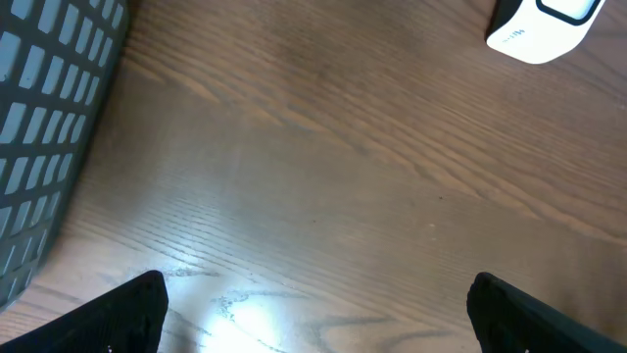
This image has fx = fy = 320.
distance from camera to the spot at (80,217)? 33.2 cm
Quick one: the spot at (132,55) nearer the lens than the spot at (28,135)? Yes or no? No
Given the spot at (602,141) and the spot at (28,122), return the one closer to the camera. The spot at (28,122)
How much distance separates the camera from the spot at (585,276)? 45.7 cm
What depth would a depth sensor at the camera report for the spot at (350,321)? 39.5 cm
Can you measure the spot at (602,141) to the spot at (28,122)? 64.5 cm
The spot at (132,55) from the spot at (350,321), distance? 39.2 cm
